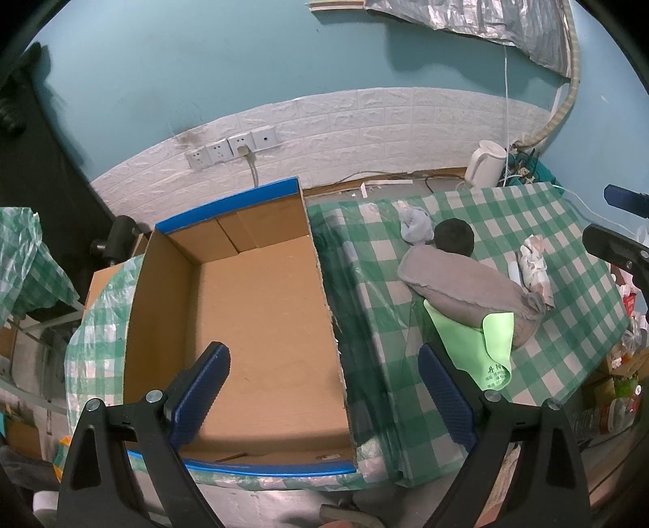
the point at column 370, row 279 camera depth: 32 centimeters.
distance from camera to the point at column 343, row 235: 35 centimeters.
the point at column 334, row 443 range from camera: 23 centimeters.
